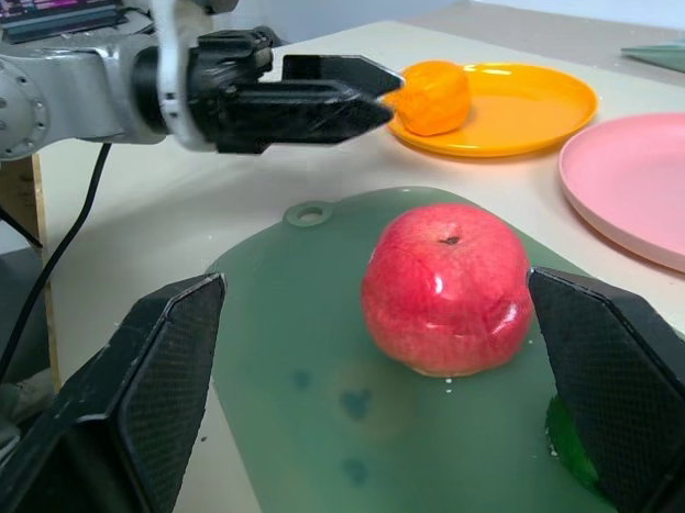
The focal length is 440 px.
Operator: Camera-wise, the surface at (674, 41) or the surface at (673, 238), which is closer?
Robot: the surface at (673, 238)
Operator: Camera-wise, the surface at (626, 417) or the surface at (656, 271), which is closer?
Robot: the surface at (626, 417)
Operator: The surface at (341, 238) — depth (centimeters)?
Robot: 29.8 cm
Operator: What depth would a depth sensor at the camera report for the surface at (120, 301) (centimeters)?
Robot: 27.8 cm
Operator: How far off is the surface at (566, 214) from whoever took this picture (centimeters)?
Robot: 29.3 cm
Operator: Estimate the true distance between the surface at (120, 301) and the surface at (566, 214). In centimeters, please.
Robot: 30.2 cm
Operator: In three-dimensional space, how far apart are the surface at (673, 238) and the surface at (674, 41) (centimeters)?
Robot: 36.5 cm
